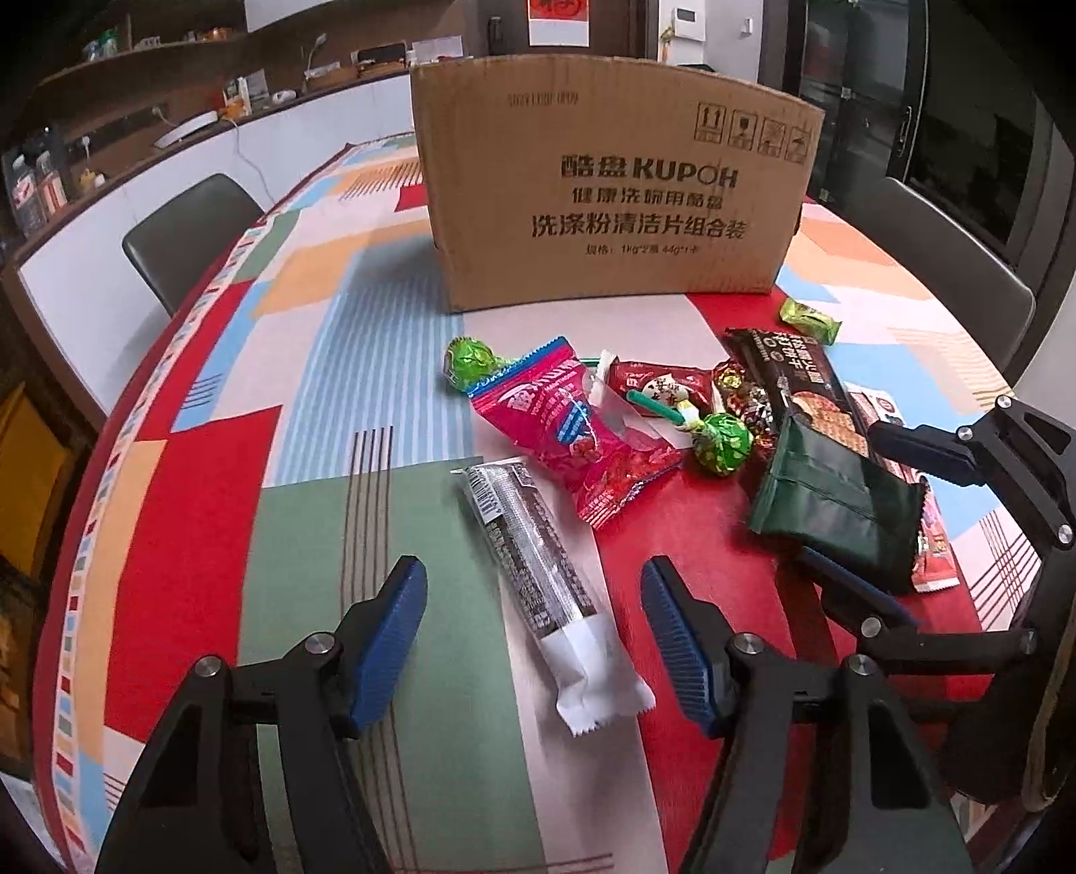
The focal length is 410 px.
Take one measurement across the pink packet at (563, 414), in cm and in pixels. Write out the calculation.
Actual span ≈ 6.8 cm
Opposite edges: (513, 363), (638, 491)
Span in the image = √((638 - 513)² + (491 - 363)²) = 179 px
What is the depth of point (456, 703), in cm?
11.4
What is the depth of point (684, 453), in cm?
16.8
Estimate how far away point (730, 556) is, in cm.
14.0
